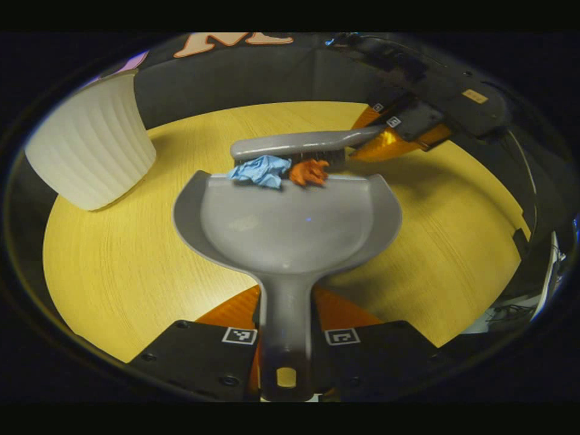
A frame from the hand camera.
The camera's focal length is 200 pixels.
Q: How far off is the dustpan at [292, 226] from whoever took this picture? [inches] Format: JSON
A: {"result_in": 7.2}
Q: Tell me the distance between the spot at pixel [242, 203] and the spot at pixel [411, 256]. [inches] Format: JSON
A: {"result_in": 7.7}
Q: Could you estimate how far the spot at pixel [411, 256] is from the camera? [inches] Format: JSON
A: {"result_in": 7.1}
Q: What's the z-distance of the spot at pixel [242, 203] from the camera? [inches] Format: JSON
A: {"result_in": 7.7}
Q: How far from the camera would you say the spot at pixel [340, 254] is? [inches] Format: JSON
A: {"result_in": 6.5}
Q: In terms of depth, which comes first from the camera: the spot at pixel [327, 316] or the spot at pixel [214, 224]? Format: JSON
A: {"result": "spot at pixel [327, 316]"}
